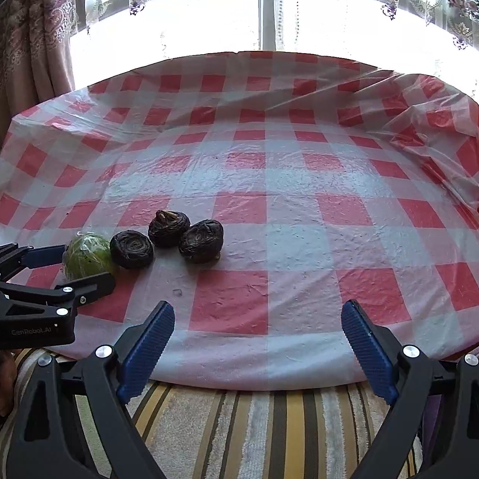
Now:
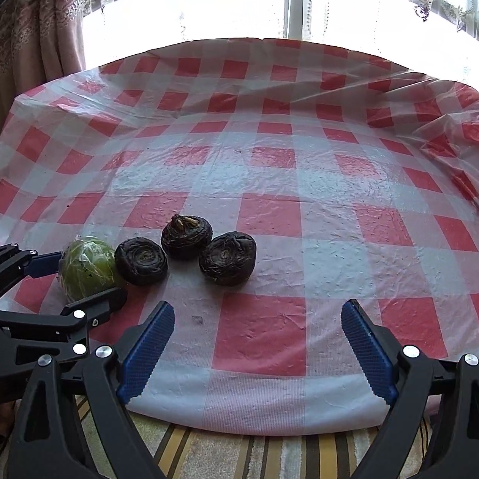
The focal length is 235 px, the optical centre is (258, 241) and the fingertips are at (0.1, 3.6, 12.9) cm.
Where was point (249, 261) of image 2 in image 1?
[217, 240]
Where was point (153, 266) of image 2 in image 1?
[141, 252]
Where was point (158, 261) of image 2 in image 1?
[145, 247]
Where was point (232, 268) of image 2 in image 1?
[203, 246]
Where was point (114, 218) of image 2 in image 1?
[108, 220]
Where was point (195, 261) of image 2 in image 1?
[175, 247]
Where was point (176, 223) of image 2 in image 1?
[159, 217]
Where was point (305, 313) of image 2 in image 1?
[267, 283]
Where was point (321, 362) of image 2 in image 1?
[282, 323]
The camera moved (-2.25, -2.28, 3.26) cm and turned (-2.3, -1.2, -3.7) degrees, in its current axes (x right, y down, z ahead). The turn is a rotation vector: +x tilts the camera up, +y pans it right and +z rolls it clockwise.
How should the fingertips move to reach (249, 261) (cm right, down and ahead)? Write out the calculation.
Same point in image 1: (217, 240)
Lens distortion: small
Without the rotation = (217, 240) rotated by (2.3, 1.2, 3.7) degrees = (222, 228)
Parallax in y = 228 - 261 = -33 px
Pixels from centre = 228 - 241 = -13 px
Depth = (focal length × move down - pixels from centre × move ahead) / parallax = (235 × (-2.28) - (-13) × 3.26) / (-33) = (-535.8 - (-42.38)) / (-33) = -493.42 / (-33) = 15.0 cm
Right of the camera = (x - centre x) × depth / focal length = (249 - 258) × 15.0 / 235 = -0.6 cm
Down from the camera = (y - centre y) × depth / focal length = (261 - 241) × 15.0 / 235 = 1.3 cm
Offset = (right, down, depth) - fingertips = (-0.6, 1.3, 15.0) - (0.1, 3.6, 12.9) = (-0.7, -2.3, 2.1) cm
Would the fingertips close on that exact spot? no
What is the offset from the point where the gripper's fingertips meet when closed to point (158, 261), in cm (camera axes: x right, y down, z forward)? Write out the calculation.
Same point in image 1: (145, 247)
Lens distortion: large, but it has little effect on this depth
Without the rotation = (145, 247) rotated by (2.3, 1.2, 3.7) degrees = (151, 230)
Parallax in y = 230 - 261 = -31 px
Pixels from centre = 230 - 241 = -11 px
Depth = (focal length × move down - pixels from centre × move ahead) / parallax = (235 × (-2.28) - (-11) × 3.26) / (-31) = (-535.8 - (-35.86)) / (-31) = -499.94 / (-31) = 16.1 cm
Right of the camera ≈ -7.3 cm
Down from the camera ≈ 1.4 cm
Offset = (right, down, depth) - fingertips = (-7.3, 1.4, 16.1) - (0.1, 3.6, 12.9) = (-7.4, -2.2, 3.2) cm
Would the fingertips close on that exact spot? no
